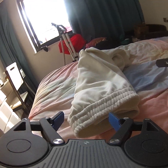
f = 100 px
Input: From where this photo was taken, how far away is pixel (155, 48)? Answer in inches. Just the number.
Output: 21.6
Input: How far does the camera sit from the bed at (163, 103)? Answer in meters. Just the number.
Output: 0.214
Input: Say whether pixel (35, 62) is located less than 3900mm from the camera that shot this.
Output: Yes.
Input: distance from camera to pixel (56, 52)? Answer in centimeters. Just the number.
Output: 167.3
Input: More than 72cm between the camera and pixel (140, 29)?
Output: Yes.
